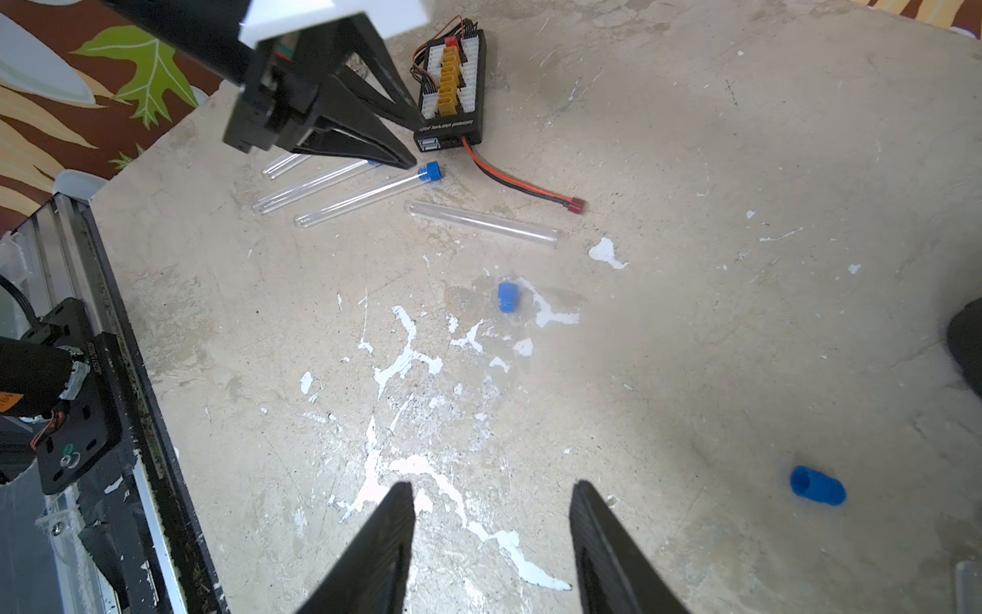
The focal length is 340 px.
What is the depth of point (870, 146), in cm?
26.3
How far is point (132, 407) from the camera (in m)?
0.33
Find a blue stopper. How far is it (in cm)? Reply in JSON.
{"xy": [813, 484], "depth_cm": 19.1}
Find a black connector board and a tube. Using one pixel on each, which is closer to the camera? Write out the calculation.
Black connector board: at (445, 131), depth ≈ 34.0 cm
Tube: at (543, 235), depth ≈ 29.7 cm
Comparison: 29.7 < 34.0
Answer: tube
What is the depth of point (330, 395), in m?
0.29
